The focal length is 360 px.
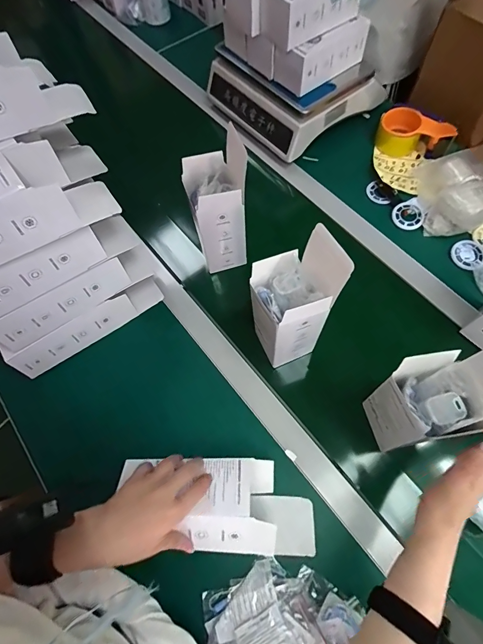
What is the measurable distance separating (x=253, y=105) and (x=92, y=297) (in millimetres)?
505

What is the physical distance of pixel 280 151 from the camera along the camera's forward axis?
2.293 feet

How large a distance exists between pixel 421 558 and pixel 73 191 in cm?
57.2

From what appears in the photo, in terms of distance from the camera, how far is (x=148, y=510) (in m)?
0.368

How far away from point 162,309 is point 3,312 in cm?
23.2

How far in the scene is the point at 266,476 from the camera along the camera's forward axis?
1.650ft

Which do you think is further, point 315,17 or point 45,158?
point 315,17

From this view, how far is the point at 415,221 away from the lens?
0.653m

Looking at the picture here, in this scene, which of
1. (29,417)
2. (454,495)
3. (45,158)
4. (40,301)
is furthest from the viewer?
(29,417)

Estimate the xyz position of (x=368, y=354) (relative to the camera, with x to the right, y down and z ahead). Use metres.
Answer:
(0.274, 0.069, 0.776)

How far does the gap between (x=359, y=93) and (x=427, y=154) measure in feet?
0.615

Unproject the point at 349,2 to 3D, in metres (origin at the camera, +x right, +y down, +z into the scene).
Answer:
(0.180, -0.535, 0.580)

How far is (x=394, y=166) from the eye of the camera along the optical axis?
2.355ft

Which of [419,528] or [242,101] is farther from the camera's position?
[242,101]

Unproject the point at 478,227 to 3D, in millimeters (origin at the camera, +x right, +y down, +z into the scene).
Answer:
(432, -173, 644)

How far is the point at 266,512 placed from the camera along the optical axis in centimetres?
48.2

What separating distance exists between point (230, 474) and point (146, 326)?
0.284 meters

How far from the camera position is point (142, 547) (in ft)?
1.174

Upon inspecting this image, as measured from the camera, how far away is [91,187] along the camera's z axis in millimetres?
477

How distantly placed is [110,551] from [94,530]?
0.080 feet

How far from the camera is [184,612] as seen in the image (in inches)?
17.52

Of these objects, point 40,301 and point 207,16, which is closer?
point 40,301

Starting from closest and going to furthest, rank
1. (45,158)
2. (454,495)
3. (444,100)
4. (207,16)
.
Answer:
(454,495)
(45,158)
(444,100)
(207,16)
